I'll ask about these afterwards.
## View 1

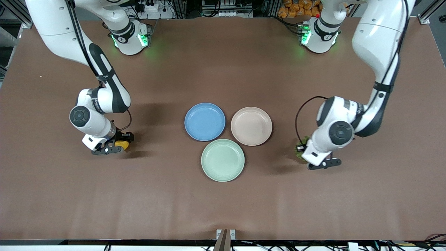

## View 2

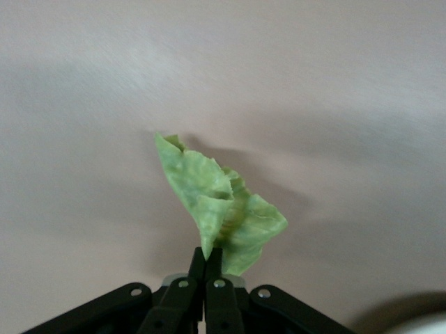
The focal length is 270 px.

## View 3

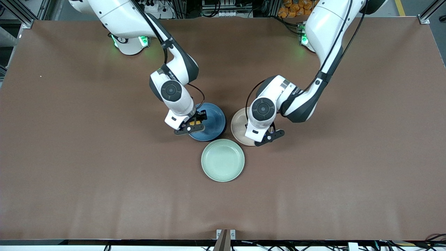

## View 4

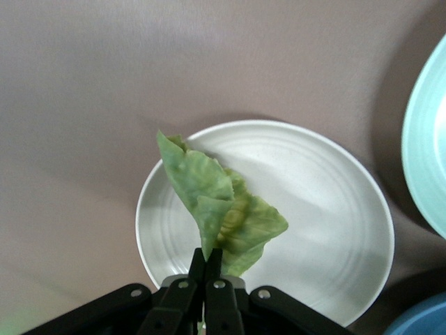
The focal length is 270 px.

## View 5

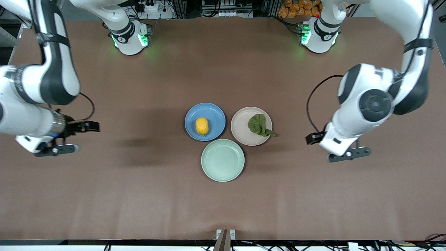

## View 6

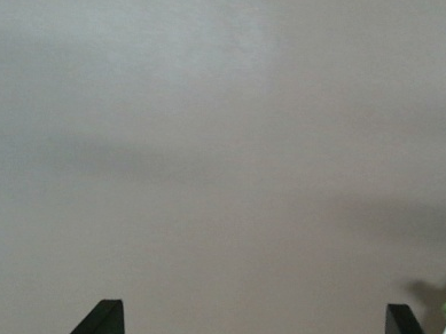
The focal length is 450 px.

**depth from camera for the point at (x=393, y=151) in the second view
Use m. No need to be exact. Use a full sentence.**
Measured from the camera, the point at (x=393, y=151) in the second view is 0.20 m away.

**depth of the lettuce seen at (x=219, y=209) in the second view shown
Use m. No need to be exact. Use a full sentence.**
The depth of the lettuce seen at (x=219, y=209) in the second view shown is 0.15 m.

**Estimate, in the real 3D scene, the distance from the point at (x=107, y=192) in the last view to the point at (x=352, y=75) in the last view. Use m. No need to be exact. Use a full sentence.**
Taking depth into account, the point at (x=107, y=192) in the last view and the point at (x=352, y=75) in the last view are 0.26 m apart.

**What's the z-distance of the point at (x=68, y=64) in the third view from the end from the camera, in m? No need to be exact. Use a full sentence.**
Relative to the camera, the point at (x=68, y=64) in the third view from the end sits at a depth of 0.22 m.

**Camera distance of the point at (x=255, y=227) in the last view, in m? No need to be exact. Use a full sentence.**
Looking through the camera, the point at (x=255, y=227) in the last view is about 0.42 m away.

